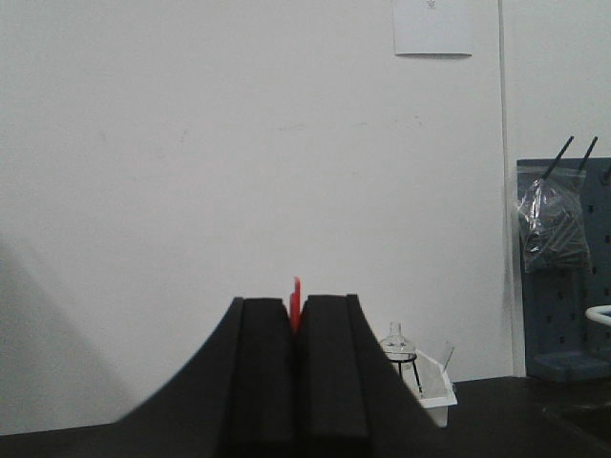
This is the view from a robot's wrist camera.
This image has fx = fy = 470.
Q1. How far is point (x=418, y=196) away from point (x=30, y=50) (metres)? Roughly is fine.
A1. approx 0.91 m

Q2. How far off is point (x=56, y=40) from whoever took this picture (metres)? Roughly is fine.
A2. I'd estimate 0.98 m.

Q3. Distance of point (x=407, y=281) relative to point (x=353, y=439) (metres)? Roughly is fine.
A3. They're about 1.12 m apart.

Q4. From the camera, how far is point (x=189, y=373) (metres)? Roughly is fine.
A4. About 0.08 m from the camera.

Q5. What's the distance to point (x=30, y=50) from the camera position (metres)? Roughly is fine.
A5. 0.97 m.

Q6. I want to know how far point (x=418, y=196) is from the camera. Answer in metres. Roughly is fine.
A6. It's about 1.15 m away.

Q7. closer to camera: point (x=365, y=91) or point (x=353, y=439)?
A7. Pretty sure it's point (x=353, y=439).

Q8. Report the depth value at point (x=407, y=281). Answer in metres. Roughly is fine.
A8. The depth is 1.15 m.

